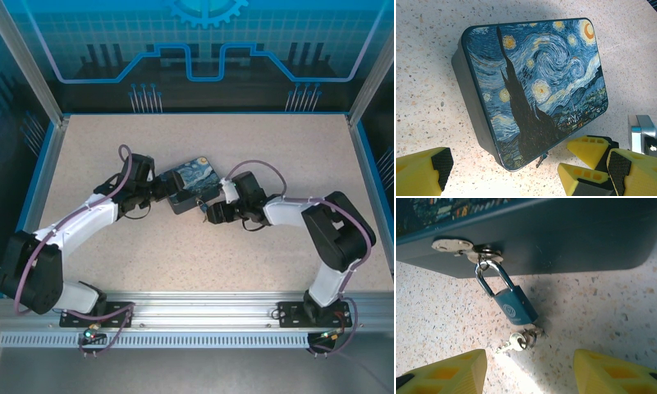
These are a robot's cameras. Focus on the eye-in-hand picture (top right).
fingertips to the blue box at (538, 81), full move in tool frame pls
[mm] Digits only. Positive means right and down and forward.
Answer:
10, -15, 81
